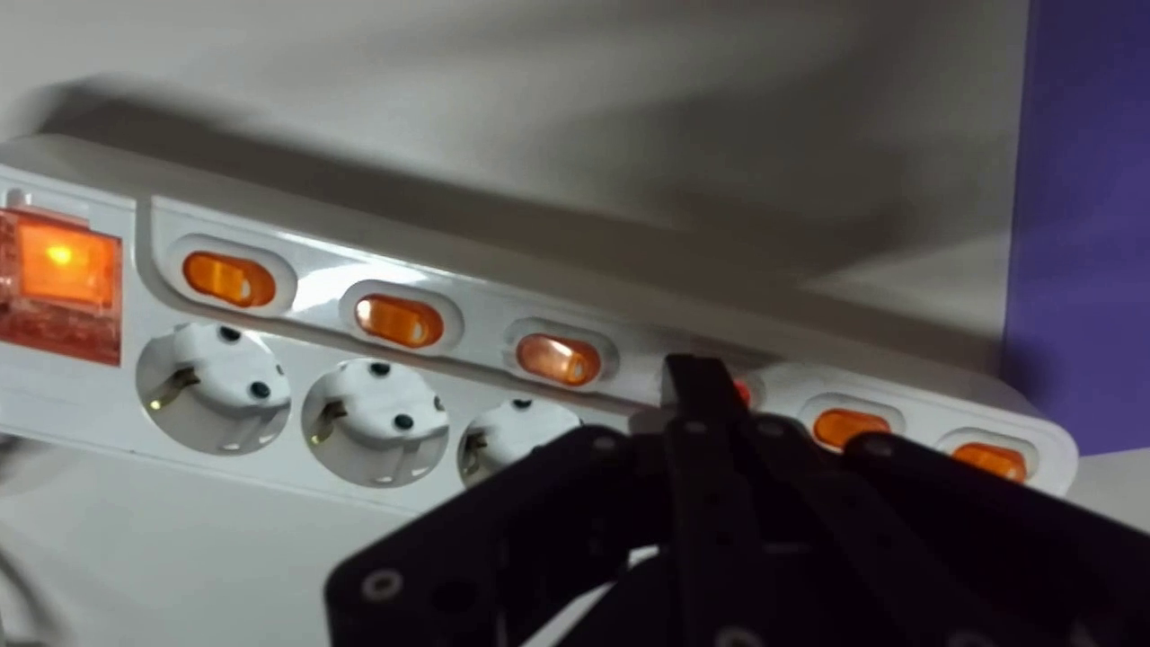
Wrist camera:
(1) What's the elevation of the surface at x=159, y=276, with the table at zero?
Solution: 37 mm
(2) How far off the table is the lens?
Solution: 193 mm
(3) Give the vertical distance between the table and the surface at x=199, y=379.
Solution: 23 mm
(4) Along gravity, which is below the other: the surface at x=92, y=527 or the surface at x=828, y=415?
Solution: the surface at x=92, y=527
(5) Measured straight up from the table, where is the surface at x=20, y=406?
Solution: 39 mm
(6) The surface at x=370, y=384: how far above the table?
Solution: 22 mm
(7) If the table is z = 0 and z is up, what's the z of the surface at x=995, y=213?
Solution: 0 mm
